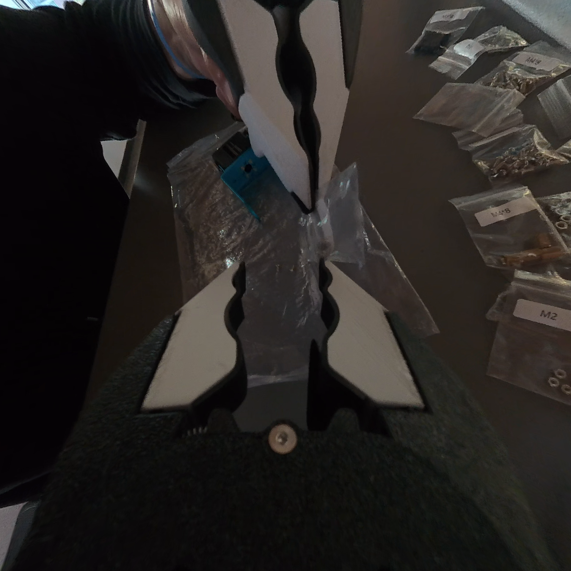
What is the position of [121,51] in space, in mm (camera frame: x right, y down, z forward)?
(-185, -264, 271)

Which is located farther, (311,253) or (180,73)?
(180,73)

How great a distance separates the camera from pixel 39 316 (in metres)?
0.24

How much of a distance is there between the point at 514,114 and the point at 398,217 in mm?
107

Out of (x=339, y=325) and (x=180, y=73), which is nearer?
(x=339, y=325)

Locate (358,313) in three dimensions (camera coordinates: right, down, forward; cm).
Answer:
(2.8, 1.1, 9.2)

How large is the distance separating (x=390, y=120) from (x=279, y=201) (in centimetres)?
12.0

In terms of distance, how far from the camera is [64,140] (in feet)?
0.89

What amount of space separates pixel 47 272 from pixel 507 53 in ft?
1.51

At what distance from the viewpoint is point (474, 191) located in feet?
0.54

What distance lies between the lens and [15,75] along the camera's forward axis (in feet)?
0.78

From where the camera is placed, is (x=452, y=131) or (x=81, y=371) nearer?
(x=452, y=131)

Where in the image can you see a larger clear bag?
(216,222)

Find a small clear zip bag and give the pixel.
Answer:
[337, 213]

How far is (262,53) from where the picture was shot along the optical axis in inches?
4.48

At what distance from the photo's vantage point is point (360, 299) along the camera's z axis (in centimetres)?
9.9

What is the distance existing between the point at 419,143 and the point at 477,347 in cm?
16.0

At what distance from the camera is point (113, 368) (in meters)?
0.22

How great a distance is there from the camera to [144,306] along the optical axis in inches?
9.41
